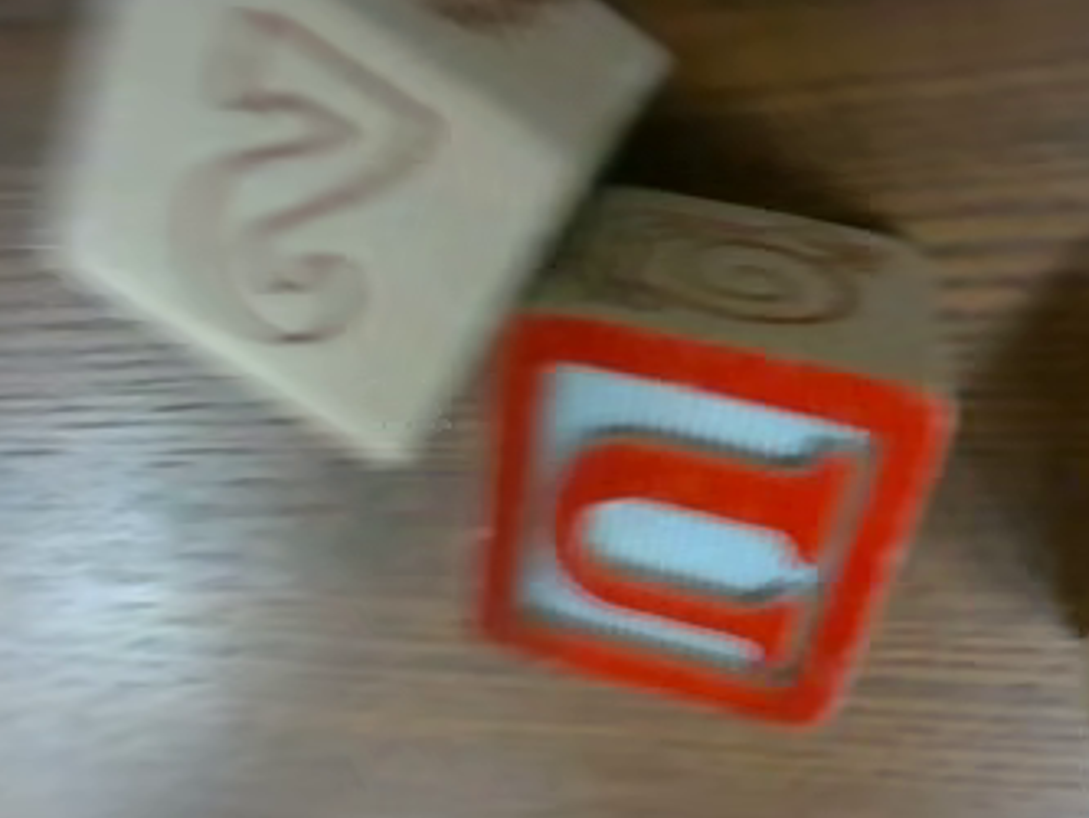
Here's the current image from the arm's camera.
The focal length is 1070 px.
Q: Which edge of the photo, left or right, is the red-faced block at 727,410 nearer to?
A: right
Q: To make the centring error on the red-faced block at 727,410 worse, should the camera be rotated right or left?
A: left
